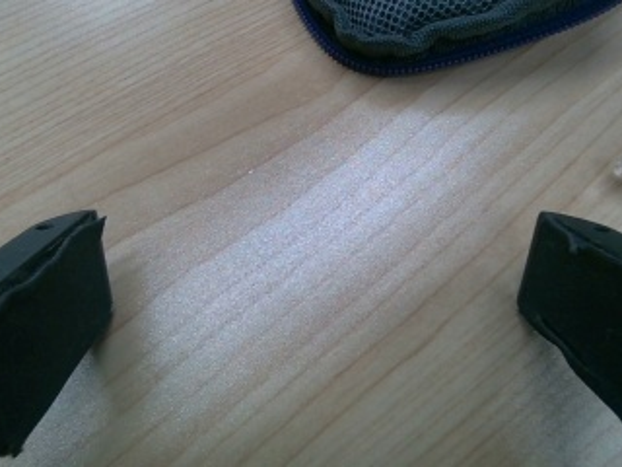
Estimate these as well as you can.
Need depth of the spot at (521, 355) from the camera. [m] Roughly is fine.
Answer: 0.10
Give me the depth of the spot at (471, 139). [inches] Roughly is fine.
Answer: 5
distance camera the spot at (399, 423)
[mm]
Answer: 88
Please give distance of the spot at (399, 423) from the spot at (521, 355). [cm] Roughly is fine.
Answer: 3
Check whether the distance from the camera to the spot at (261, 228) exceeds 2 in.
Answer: Yes.
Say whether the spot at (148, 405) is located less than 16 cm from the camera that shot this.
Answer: Yes.
